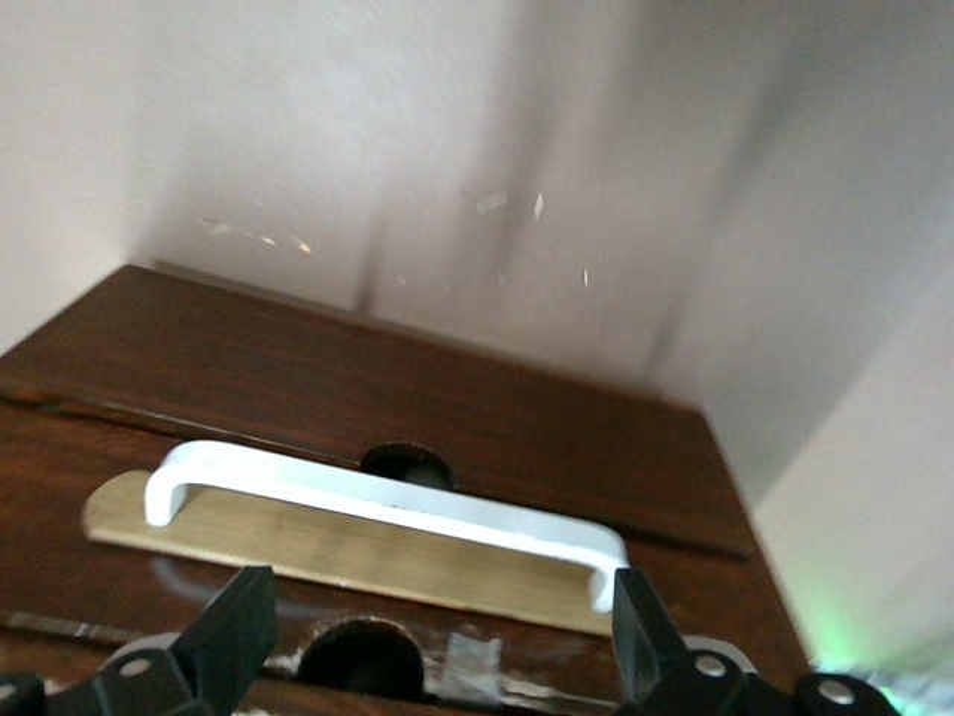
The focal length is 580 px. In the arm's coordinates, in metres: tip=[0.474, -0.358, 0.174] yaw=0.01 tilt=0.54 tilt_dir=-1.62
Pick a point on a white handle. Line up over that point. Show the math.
White handle: at (388, 509)
Spot straight below the gripper: (452, 501)
Gap right in the picture ~ -0.021 m
Gap up in the picture ~ 0.001 m
Picture right, in the arm's axes = (cos(yaw), sin(yaw)) = (cos(0.01), sin(0.01)) = (1.000, 0.010)
Picture up, in the arm's axes = (-sin(yaw), cos(yaw)) = (-0.010, 1.000)
Move = gap right * picture right + gap up * picture up = -0.021 * (1.000, 0.010) + 0.001 * (-0.010, 1.000) = (-0.021, 0.001) m
Target = tip + move = (0.474, -0.358) + (-0.021, 0.001) = (0.453, -0.357) m
Length of the move = sqrt((-0.021)**2 + 0.001**2) = 0.021 m
Lined up to begin with (within 0.02 m)? 0.021 >= 0.02, so no
